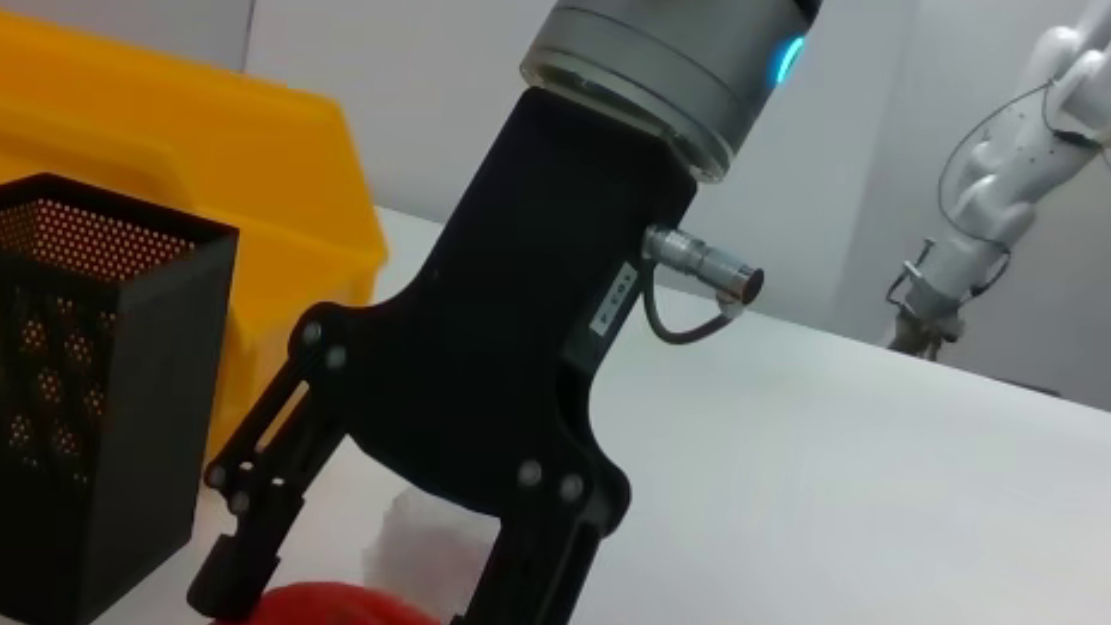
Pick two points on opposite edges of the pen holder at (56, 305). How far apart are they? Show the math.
True size ≈ 13.6 cm
Edge pixels: (11, 616), (73, 182)
Apparent size = √((73 - 11)² + (616 - 182)²) = 438 px
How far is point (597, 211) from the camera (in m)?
0.340
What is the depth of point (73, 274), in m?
0.391
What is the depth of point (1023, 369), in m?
2.551
